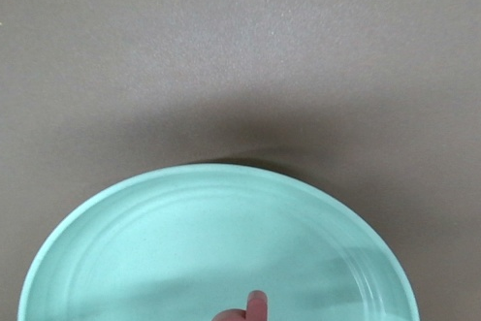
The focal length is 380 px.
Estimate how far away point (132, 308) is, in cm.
20.0
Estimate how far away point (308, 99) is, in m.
0.173
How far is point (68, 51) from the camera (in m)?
0.166
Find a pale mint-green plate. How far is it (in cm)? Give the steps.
Position in the image: (171, 246)
Edge pixels: (24, 285), (408, 283)
Apparent span = √((408 - 24)² + (285 - 283)²) = 384 px
True span ≈ 17.5 cm
Depth = focal length × true span / apparent span = 380 × 17.5 / 384 = 17.3 cm
